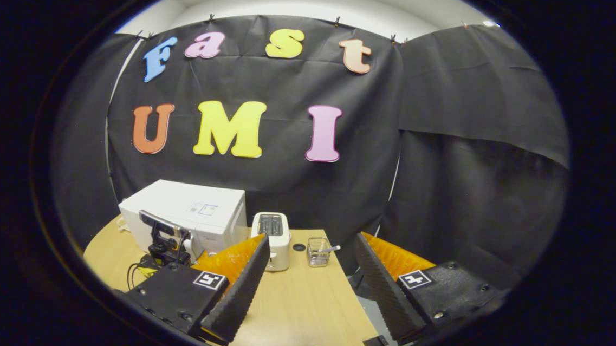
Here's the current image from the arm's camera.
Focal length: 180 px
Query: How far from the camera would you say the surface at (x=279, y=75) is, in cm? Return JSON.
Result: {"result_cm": 75.7}
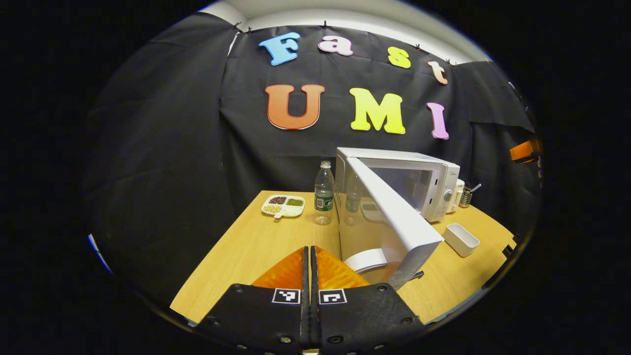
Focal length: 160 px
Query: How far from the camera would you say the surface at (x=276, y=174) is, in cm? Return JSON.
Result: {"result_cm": 76.0}
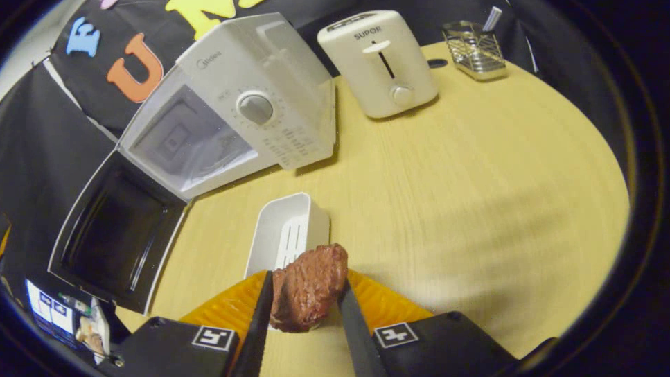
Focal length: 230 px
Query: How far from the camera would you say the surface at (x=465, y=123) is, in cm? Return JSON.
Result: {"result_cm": 25.2}
